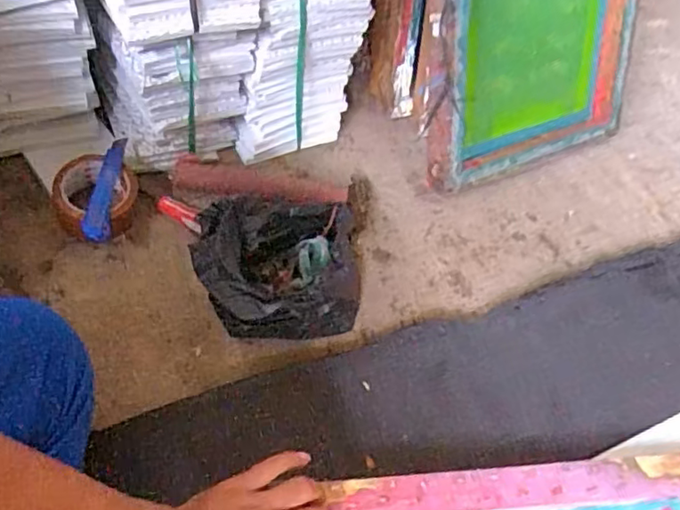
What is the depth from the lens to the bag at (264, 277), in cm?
68.8
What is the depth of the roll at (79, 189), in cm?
75.6
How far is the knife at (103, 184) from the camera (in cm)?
76.4
